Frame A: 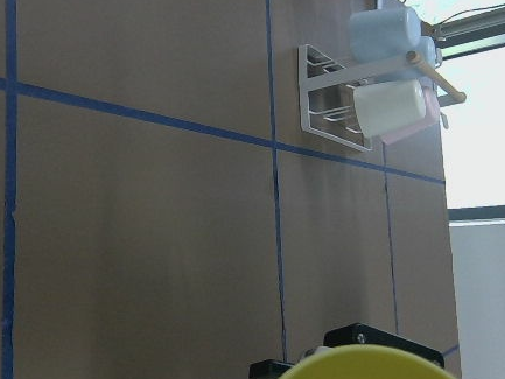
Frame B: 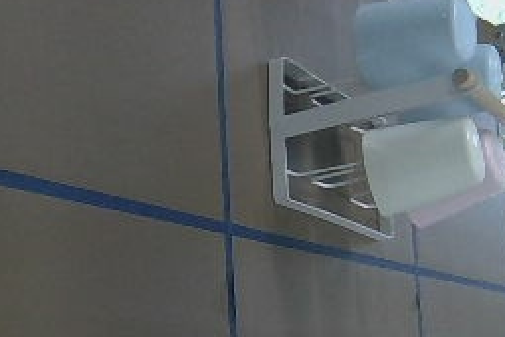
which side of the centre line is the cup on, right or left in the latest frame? right
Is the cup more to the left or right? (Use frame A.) right
